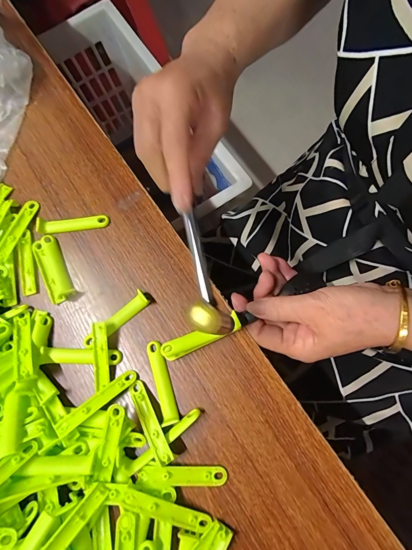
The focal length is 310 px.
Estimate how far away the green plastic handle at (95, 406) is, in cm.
27.5
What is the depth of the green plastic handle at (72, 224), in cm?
33.7
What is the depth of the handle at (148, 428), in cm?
27.2
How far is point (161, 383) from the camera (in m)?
0.279
